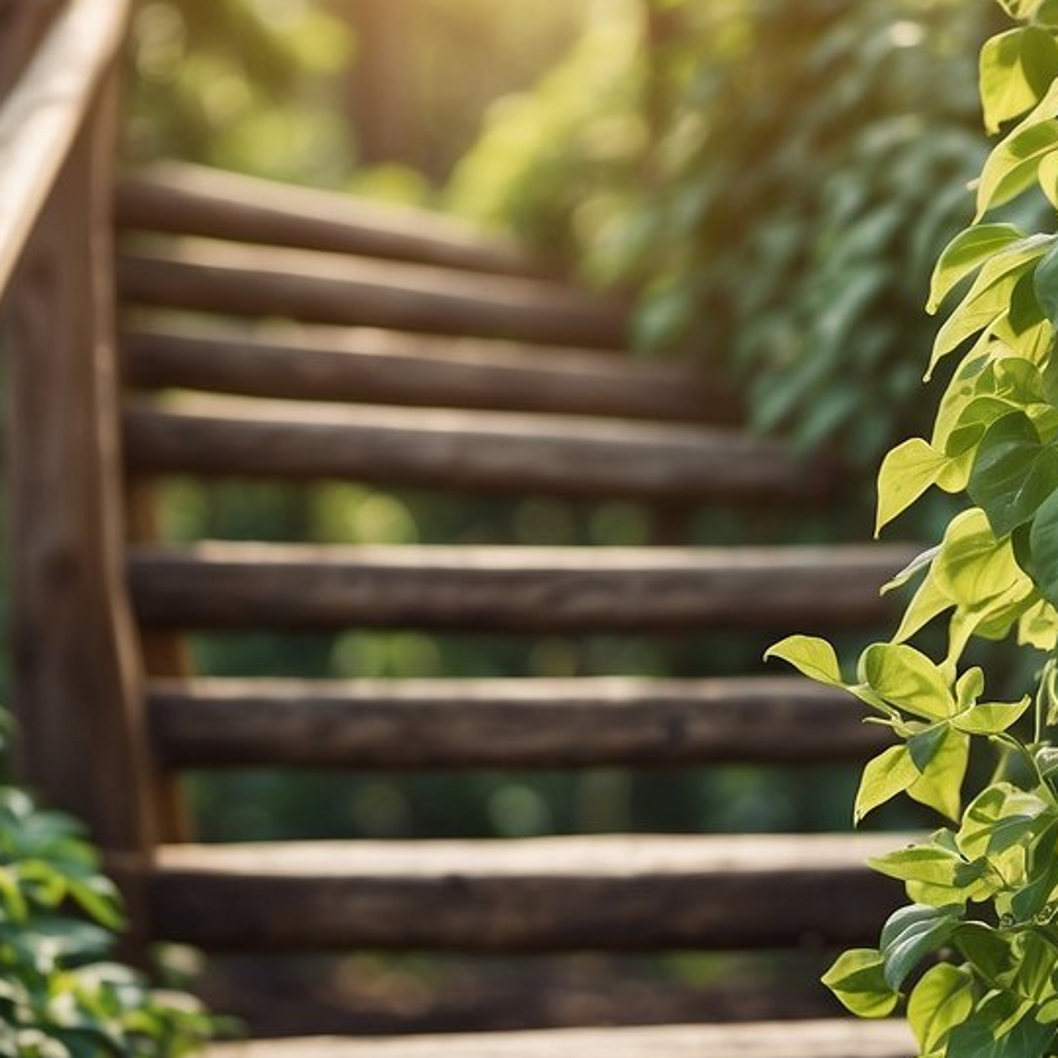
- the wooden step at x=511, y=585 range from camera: 3.5 m
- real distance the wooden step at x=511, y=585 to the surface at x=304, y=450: 0.5 m
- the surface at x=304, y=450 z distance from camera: 3.7 m
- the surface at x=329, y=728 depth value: 3.3 m
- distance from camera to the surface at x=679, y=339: 4.4 m
